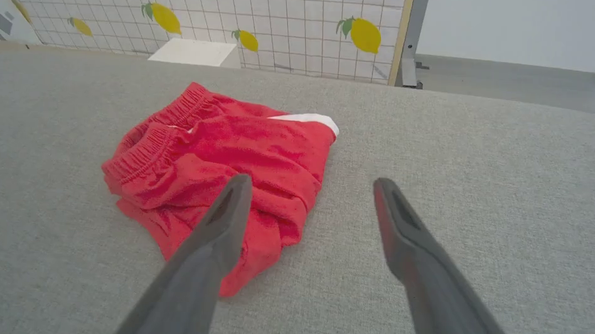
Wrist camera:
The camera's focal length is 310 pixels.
The spot at <576, 232> sits 23 centimetres from the camera.
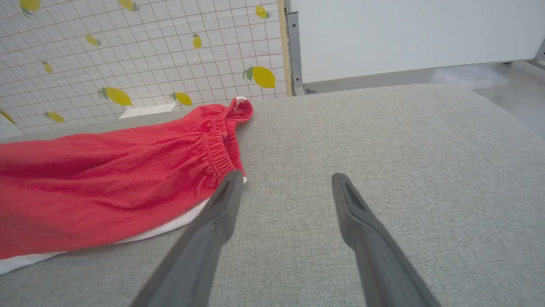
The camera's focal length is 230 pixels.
The spot at <421, 174> sits 22 centimetres from the camera.
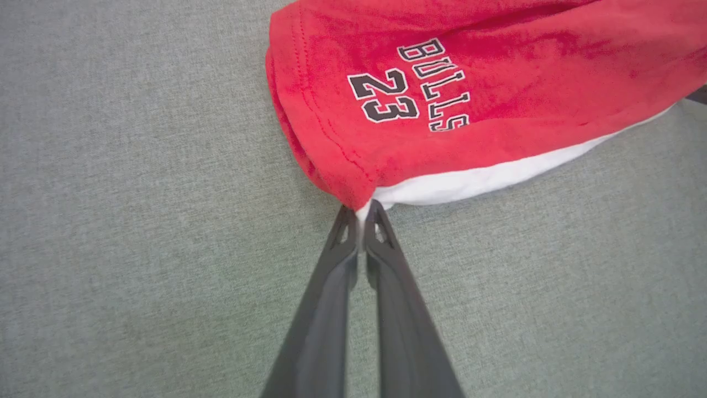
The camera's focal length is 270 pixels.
The spot at <615, 228> sits 16 centimetres from the camera.
